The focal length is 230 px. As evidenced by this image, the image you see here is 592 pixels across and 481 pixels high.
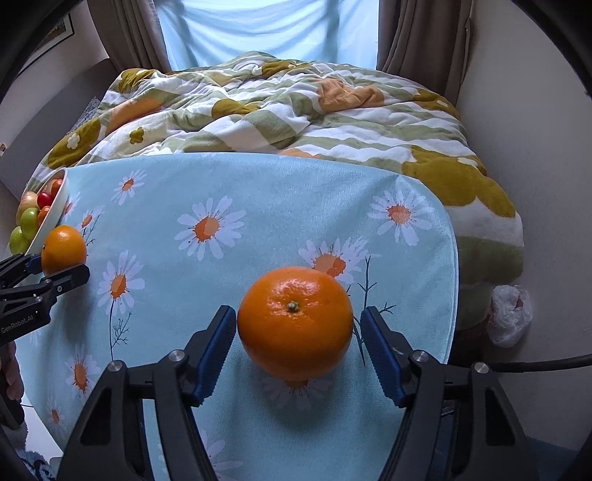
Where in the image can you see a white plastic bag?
(511, 315)

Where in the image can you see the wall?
(537, 148)

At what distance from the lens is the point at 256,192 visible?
18.2 cm

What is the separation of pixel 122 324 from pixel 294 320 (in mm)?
146

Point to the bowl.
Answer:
[56,207]

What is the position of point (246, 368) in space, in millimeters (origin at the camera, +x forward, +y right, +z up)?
(121, -30, -69)

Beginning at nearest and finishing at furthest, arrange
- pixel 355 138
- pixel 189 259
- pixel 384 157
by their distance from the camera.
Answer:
pixel 189 259 < pixel 384 157 < pixel 355 138

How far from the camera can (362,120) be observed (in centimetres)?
53.7

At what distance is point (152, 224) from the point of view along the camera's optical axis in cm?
17.5

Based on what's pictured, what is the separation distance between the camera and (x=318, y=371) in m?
0.09

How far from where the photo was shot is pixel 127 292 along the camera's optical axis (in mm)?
146

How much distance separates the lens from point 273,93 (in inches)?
24.99

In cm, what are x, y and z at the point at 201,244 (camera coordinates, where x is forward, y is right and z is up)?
(16.2, -7.2, 0.7)

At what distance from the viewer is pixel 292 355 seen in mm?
87

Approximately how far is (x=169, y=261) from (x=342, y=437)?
0.560 ft

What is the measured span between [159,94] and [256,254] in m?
0.90

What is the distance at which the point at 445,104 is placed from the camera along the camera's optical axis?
576mm

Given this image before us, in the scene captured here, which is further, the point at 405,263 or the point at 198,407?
the point at 405,263

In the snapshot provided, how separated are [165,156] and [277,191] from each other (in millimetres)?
162

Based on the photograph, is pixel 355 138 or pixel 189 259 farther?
pixel 355 138
